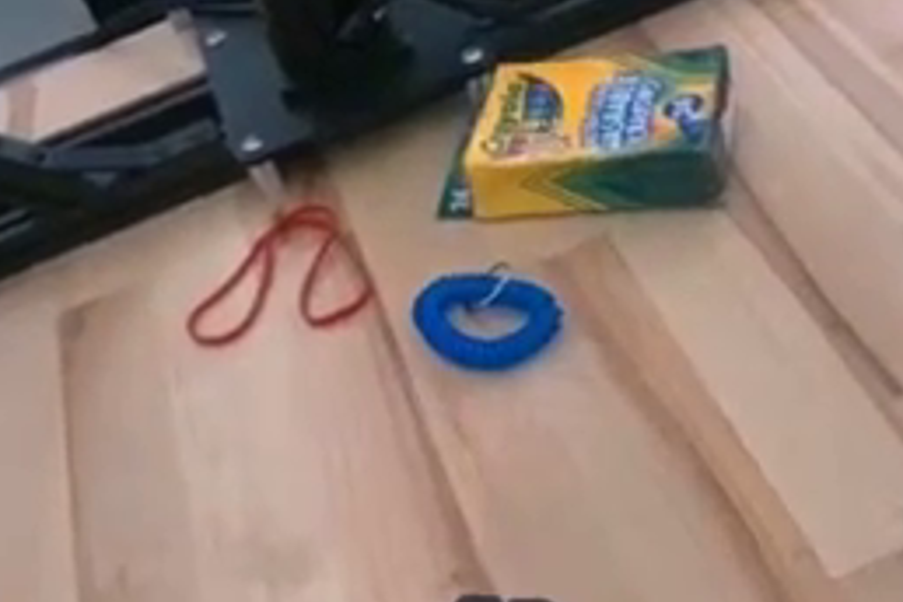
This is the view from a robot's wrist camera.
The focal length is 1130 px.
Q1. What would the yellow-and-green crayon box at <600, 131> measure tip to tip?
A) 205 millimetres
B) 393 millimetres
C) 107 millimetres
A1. C

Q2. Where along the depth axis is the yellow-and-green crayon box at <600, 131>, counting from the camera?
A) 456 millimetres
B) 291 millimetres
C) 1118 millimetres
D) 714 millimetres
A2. A

